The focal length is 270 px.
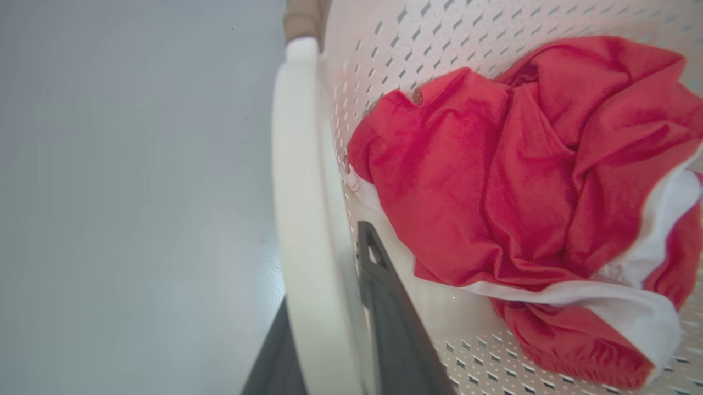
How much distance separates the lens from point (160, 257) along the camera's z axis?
0.326m

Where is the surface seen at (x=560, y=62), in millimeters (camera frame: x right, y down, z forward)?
(142, -100, 176)

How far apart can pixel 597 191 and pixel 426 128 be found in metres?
0.116

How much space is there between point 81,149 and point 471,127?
0.420 metres

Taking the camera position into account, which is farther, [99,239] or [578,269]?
[99,239]

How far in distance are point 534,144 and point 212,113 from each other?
33.6 cm

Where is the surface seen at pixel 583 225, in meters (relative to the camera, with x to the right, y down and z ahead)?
(0.151, 0.010, 0.171)

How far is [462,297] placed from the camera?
0.198 meters

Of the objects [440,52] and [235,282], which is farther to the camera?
[235,282]

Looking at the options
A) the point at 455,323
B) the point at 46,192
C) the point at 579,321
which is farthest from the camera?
the point at 46,192

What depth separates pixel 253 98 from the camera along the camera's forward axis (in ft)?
1.099

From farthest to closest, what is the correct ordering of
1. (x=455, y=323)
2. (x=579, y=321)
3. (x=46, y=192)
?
(x=46, y=192)
(x=455, y=323)
(x=579, y=321)

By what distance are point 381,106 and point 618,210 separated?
159 millimetres

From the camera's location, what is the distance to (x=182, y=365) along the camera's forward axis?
1.095 ft

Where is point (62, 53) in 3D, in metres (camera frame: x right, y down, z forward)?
(-0.338, -0.184, 0.297)

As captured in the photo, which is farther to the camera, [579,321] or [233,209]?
[233,209]

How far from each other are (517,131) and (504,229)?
67mm

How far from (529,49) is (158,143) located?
1.259 ft

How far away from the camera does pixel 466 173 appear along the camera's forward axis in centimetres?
18.9

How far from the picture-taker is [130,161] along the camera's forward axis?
1.039ft

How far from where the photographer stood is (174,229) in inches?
12.93

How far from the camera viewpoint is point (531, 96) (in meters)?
0.179

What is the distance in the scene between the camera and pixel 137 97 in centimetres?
31.4
